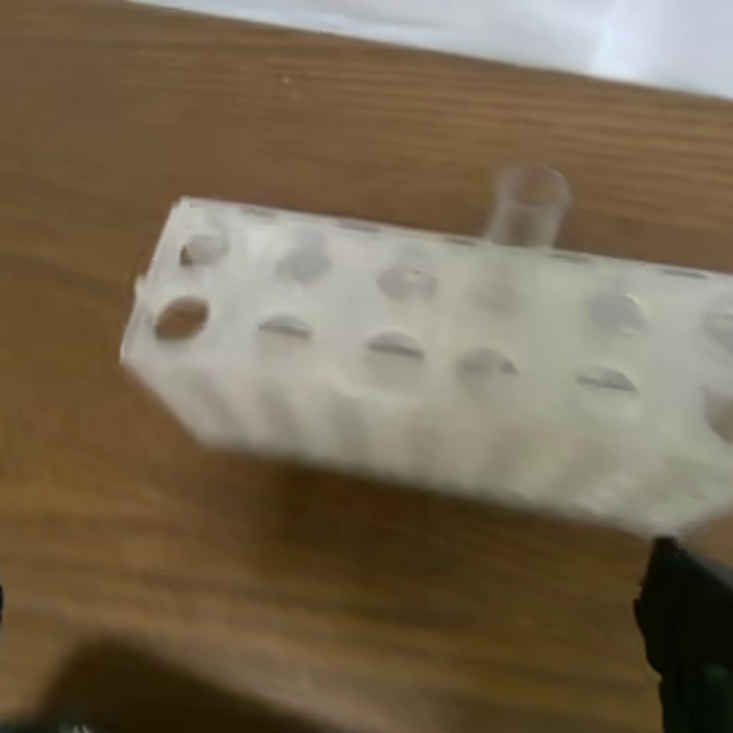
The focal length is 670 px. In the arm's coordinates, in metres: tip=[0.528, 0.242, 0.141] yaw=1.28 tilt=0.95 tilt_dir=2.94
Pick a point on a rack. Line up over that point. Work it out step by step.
Rack: pixel (485, 398)
Going straight down, the gripper lands at: (367, 644)
Error right in the image ≈ 0.036 m
Error up in the image ≈ 0.056 m
Image right, in the arm's axes = (cos(yaw), sin(yaw)) = (cos(1.28), sin(1.28)) = (0.287, 0.958)
Image up, in the arm's axes = (-sin(yaw), cos(yaw)) = (-0.958, 0.287)
Move = error right × image right + error up × image up = 0.036 × (0.287, 0.958) + 0.056 × (-0.958, 0.287) = (-0.043, 0.051) m
New position = tip + move = (0.528, 0.242) + (-0.043, 0.051) = (0.485, 0.293) m
Distance to move = √((-0.043)² + 0.051²) = 0.067 m
Lined up before the move (within 0.02 m)? 0.067 ≥ 0.02, so no
